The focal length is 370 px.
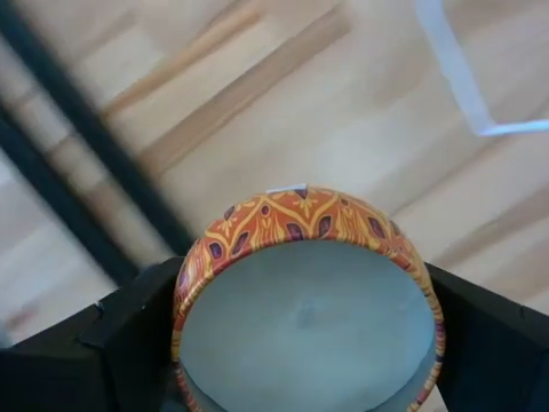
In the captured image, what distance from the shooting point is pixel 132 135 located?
29.1 centimetres

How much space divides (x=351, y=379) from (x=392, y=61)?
0.868 ft

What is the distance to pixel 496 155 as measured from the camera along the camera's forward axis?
313mm

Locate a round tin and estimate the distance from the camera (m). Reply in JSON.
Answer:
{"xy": [305, 308], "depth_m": 0.088}

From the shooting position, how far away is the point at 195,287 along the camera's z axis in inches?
3.02

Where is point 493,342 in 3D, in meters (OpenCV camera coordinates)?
(0.041, 0.026, 0.071)

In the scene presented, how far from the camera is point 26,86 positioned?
276 mm

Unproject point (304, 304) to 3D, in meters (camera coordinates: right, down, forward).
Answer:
(0.007, 0.023, 0.087)

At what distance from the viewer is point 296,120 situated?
0.297 m

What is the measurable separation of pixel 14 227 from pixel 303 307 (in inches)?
11.89

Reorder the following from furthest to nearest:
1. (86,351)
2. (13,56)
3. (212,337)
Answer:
(13,56)
(212,337)
(86,351)

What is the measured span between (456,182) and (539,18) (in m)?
0.140

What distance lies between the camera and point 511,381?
2.63 inches

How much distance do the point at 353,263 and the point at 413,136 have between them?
0.827 ft

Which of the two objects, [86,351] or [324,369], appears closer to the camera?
[86,351]

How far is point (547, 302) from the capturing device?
1.119 ft

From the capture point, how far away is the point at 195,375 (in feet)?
0.294

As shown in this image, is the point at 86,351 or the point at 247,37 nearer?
the point at 86,351
